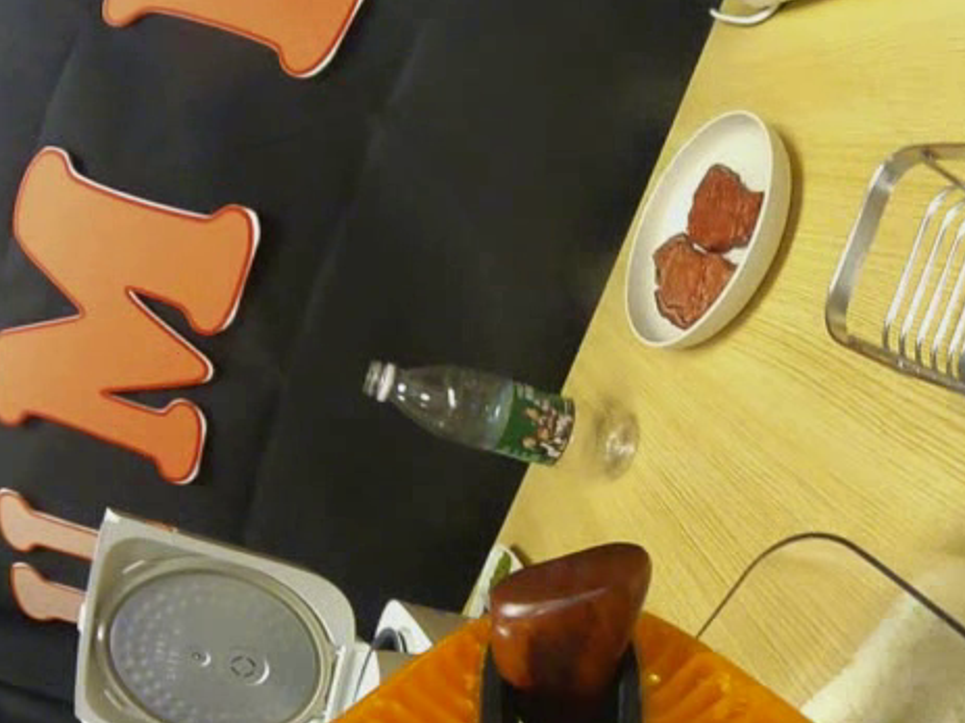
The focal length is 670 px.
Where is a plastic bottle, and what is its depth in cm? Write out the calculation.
Pixel: (467, 403)
Opposite edges: (366, 379), (632, 450)
Size in pixels = sqrt((632 - 366)^2 + (450 - 379)^2) = 275 px
Real size ≈ 22.5 cm
Depth = focal length * real size / size in pixels = 670 * 22.5 / 275 = 54.8 cm
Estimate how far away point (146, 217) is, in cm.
63.0
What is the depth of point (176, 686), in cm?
40.7
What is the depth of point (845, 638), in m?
0.264
